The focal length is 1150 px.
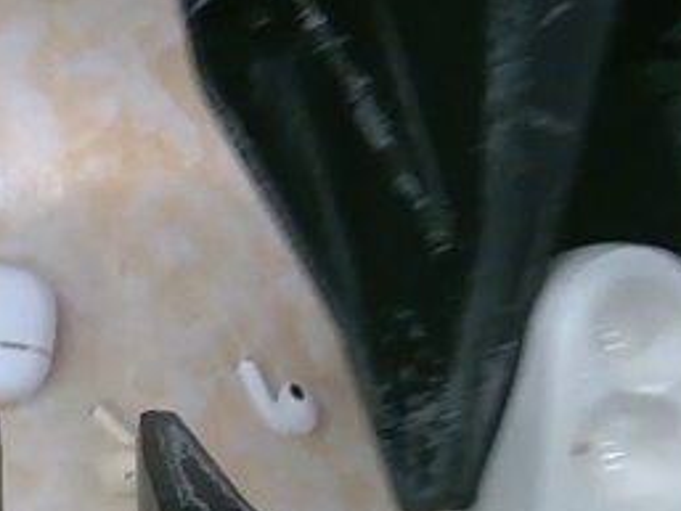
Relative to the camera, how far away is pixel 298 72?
16.2 cm

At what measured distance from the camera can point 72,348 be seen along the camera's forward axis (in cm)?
37.3

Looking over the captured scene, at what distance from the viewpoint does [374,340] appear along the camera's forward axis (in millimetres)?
159

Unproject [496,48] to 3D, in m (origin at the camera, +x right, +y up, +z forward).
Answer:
(0.016, 0.023, 0.134)

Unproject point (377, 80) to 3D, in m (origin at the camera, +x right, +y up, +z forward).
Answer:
(0.004, 0.023, 0.155)

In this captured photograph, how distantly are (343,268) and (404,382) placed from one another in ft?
0.06

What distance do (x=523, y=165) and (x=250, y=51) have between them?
0.153 feet

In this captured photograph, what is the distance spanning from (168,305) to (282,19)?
235 millimetres

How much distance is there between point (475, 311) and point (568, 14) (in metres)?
0.04

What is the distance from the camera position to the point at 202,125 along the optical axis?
0.41 m

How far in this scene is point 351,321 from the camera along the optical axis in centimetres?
16.2

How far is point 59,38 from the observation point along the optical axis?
16.27 inches

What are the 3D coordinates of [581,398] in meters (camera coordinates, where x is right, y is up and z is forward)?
(0.027, -0.017, 0.142)

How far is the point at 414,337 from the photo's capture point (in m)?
0.15

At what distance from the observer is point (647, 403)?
14.6 centimetres

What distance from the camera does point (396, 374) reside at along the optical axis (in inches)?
6.17
